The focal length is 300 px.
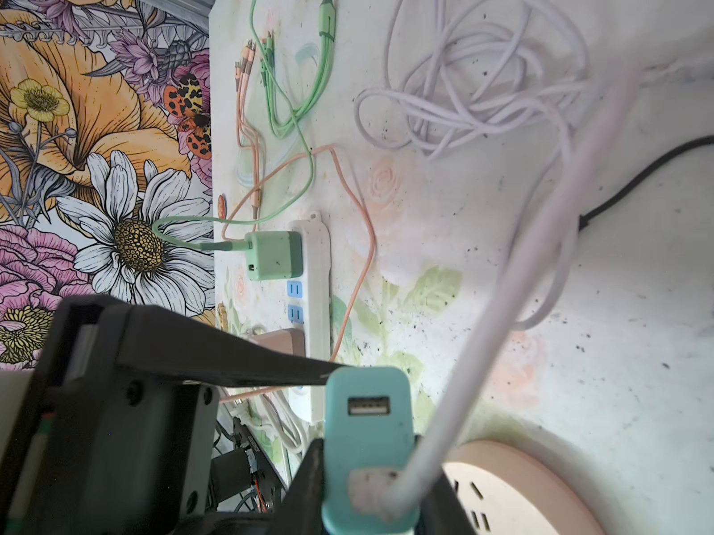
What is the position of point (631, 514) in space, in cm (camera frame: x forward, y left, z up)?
(12.2, -12.2, -10.2)

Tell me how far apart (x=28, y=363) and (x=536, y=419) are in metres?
0.807

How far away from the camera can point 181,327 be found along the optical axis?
0.343ft

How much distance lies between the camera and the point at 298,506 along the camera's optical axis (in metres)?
0.065

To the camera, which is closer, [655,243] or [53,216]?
[655,243]

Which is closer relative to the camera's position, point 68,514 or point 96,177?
point 68,514

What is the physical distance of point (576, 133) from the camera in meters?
0.137

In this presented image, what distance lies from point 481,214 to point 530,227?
0.030 metres

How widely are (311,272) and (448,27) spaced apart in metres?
0.202

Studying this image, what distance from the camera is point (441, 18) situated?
195 mm

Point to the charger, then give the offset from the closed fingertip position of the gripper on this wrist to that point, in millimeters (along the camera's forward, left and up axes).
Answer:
(367, 431), offset (-10, 0, 12)

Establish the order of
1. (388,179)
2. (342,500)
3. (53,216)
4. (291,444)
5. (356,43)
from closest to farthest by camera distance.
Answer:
(342,500), (388,179), (356,43), (291,444), (53,216)

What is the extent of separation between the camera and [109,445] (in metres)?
0.092

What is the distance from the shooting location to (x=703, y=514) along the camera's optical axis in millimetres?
105

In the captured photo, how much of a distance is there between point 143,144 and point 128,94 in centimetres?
8.2

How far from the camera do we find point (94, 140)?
1.920ft

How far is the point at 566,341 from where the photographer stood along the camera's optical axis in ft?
0.462

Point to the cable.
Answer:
(506, 286)

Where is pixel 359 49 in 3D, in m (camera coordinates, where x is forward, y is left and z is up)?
(0.260, -0.002, 0.170)
